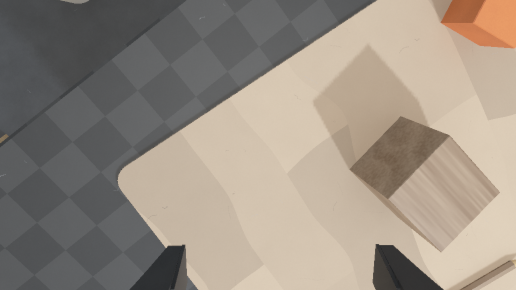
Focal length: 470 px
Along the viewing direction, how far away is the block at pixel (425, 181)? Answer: 28.9 cm
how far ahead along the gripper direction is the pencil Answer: 18.2 cm
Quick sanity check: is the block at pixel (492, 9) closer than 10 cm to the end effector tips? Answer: No
